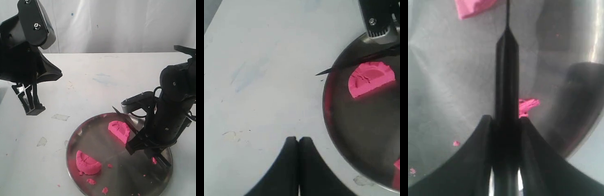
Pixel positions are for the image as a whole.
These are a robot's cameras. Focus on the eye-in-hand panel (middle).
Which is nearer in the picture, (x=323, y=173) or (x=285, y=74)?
(x=323, y=173)

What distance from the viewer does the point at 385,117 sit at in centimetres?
33.2

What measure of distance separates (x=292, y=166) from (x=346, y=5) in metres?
0.427

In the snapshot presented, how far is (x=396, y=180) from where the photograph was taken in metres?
0.291

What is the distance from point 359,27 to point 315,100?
154mm

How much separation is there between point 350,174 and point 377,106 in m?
0.105

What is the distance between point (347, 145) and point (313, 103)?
0.091 metres

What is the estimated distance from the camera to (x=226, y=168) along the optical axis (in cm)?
40.7

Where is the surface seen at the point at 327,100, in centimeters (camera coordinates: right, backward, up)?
(4.1, -37.2, -0.4)

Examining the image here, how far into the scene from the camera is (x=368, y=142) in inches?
12.88

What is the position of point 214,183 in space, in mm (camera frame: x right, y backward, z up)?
(-152, -404, -149)

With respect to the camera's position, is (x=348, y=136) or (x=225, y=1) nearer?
(x=348, y=136)

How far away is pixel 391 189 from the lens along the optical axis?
11.20 inches

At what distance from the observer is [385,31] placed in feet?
0.732

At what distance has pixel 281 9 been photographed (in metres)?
0.525

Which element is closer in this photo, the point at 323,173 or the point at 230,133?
the point at 323,173

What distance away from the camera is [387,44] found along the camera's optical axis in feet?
1.214
